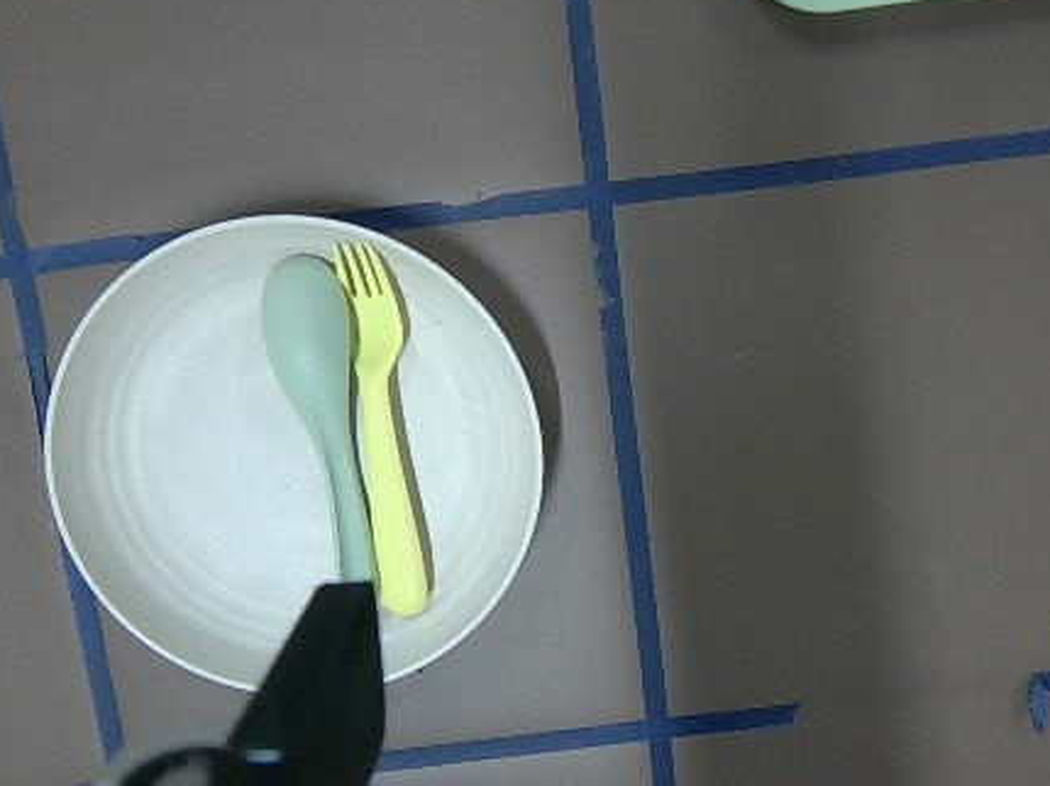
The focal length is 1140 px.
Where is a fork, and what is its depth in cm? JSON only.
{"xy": [365, 277], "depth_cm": 45.4}
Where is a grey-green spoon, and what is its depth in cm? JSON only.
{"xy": [306, 313], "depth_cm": 45.2}
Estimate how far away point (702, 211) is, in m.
0.470
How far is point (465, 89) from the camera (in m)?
0.460
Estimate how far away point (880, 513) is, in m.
0.493
